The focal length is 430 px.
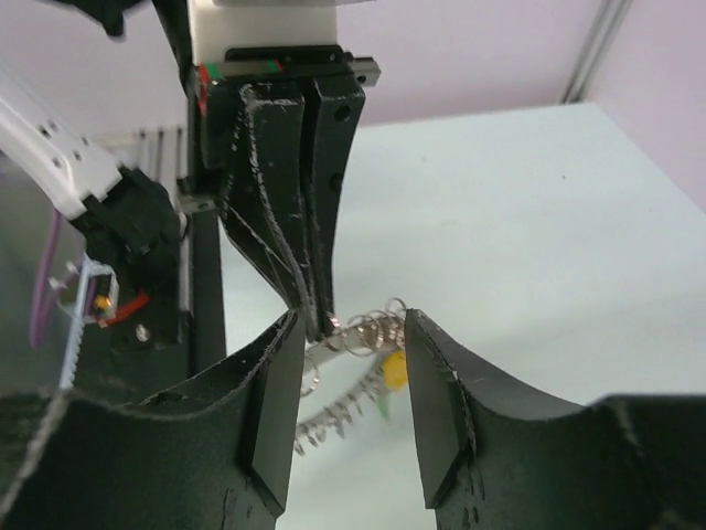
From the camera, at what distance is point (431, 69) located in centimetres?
72.7

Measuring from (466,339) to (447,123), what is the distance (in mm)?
422

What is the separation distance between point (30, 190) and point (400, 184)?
0.557m

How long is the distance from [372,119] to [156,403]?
0.765m

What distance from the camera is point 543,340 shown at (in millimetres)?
497

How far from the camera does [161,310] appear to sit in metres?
0.501

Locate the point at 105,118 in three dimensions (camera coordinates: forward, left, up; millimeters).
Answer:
(672, 398, 235)

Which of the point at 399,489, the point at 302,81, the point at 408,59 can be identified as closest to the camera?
the point at 302,81

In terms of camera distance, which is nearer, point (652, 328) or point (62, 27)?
point (652, 328)

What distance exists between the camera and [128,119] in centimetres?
68.1

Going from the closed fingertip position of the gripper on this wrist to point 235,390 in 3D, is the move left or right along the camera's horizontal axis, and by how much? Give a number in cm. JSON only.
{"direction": "left", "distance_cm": 2.1}

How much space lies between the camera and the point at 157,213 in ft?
1.491

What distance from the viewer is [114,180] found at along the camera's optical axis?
425mm

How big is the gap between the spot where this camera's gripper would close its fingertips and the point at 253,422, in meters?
0.076

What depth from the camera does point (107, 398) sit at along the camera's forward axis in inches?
17.39

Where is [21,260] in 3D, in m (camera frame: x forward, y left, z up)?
(0.559, 0.441, 0.010)

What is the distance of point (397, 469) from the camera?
0.410 meters

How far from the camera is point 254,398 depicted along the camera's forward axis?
7.9 centimetres

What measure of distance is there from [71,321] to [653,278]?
2.369 feet

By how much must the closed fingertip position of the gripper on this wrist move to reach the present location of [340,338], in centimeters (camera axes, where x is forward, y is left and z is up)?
(9.4, 0.9, -2.3)

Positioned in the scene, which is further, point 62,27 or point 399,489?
point 62,27

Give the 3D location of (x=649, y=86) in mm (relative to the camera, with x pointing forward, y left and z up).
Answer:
(674, -460, 286)

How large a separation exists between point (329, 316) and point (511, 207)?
0.482 m

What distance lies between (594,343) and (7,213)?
0.801 metres

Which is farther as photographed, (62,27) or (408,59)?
(408,59)

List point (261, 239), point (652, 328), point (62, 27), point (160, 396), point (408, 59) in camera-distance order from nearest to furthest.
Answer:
point (160, 396) < point (261, 239) < point (652, 328) < point (62, 27) < point (408, 59)

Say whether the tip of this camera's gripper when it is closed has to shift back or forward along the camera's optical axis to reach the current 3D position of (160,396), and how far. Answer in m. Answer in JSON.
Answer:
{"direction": "back", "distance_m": 0.073}
